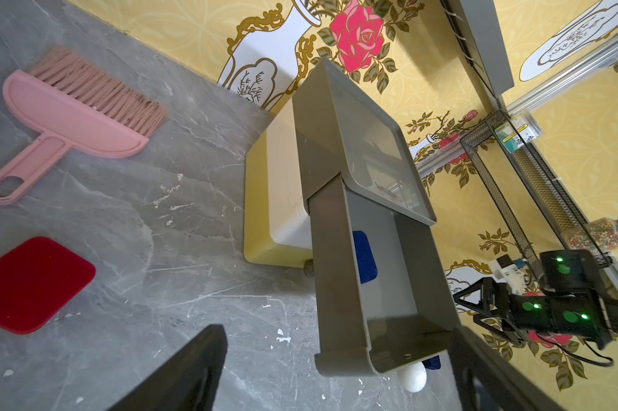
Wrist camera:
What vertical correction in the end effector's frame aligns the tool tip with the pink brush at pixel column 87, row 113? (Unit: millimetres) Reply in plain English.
For the arm to point straight at the pink brush at pixel column 87, row 113, its up/down shift in the gripper frame is 52 millimetres up.
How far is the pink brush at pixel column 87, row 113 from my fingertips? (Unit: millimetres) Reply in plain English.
The distance separating the pink brush at pixel column 87, row 113 from the fingertips is 377 millimetres.
